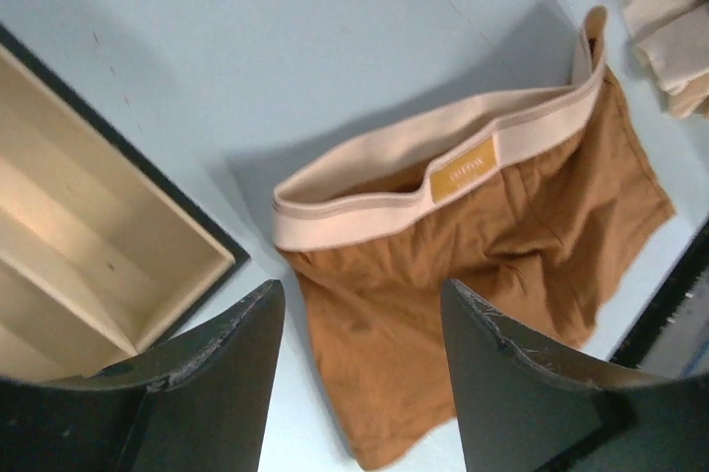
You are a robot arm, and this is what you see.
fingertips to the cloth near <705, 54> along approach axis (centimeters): 24.0
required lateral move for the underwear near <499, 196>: right
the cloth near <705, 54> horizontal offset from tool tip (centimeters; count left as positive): -26.9
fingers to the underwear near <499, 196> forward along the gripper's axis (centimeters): 13.8
